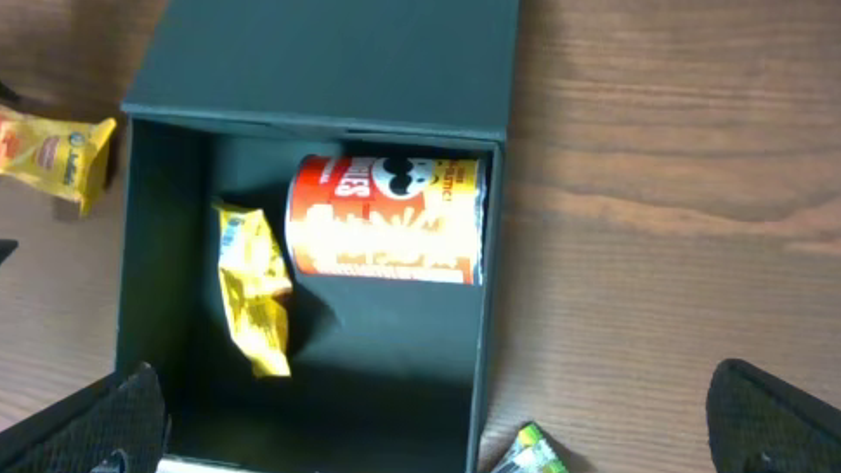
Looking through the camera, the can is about 283mm away.
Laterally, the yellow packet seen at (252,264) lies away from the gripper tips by 106mm left.
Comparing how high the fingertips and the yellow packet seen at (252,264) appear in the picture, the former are lower.
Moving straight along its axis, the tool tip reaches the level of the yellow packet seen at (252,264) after 218mm.
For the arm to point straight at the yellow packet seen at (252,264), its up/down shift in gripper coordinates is 105mm down.
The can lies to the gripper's left.
